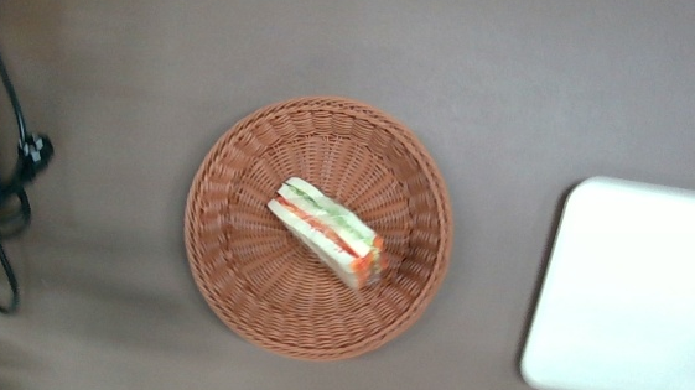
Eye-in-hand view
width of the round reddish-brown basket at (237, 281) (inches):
11.6
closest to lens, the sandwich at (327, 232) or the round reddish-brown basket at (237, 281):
sandwich
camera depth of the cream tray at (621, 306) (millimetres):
589
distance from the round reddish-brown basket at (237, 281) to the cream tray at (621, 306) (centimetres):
47.3
